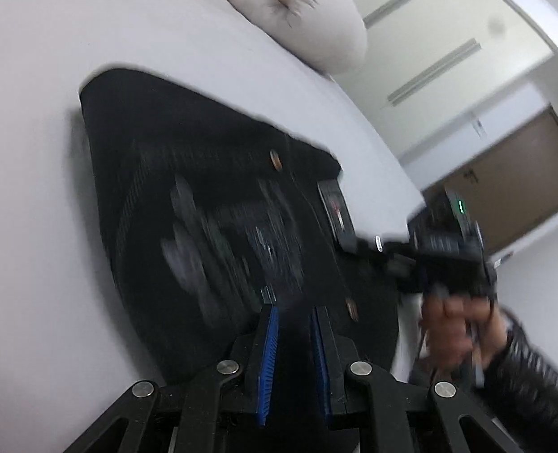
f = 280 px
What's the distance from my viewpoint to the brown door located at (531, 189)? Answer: Approx. 81.8 inches.
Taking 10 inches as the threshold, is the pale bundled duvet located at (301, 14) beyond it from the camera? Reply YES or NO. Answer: YES.
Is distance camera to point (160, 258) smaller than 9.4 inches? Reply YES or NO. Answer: YES.
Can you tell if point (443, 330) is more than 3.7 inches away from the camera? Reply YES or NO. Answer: YES.
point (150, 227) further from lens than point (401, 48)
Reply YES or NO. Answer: NO.
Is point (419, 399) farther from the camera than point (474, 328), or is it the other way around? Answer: Point (474, 328).
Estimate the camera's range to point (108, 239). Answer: Approx. 3.9 inches.
